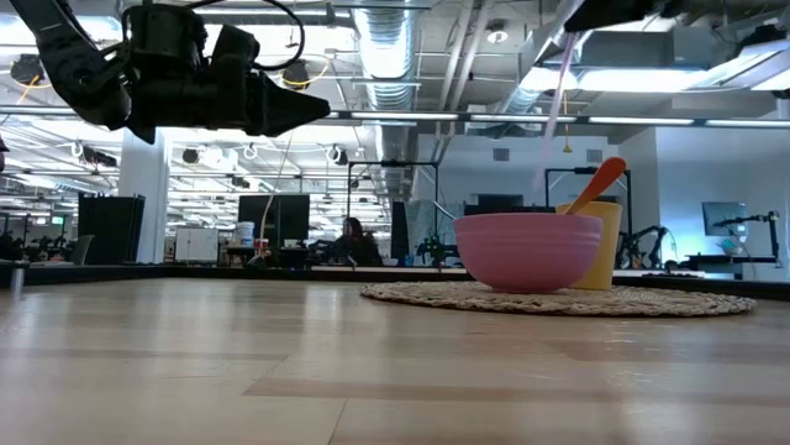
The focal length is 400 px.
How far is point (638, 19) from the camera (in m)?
0.44
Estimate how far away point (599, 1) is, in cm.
36.9
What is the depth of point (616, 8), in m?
0.38
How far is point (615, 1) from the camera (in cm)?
36.5
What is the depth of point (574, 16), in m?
0.47
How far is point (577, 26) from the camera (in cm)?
47.1
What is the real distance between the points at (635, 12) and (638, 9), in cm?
1.3
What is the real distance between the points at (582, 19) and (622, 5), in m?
0.09
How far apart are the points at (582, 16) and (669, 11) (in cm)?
9.3
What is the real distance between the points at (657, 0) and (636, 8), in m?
0.04
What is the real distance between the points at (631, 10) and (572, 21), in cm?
6.1
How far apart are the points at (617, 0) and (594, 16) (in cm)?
8.7
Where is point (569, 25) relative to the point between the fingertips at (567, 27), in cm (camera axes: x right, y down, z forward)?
-0.1, 0.1, -0.9
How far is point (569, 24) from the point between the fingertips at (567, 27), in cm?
0.9
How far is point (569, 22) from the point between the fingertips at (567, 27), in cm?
1.0
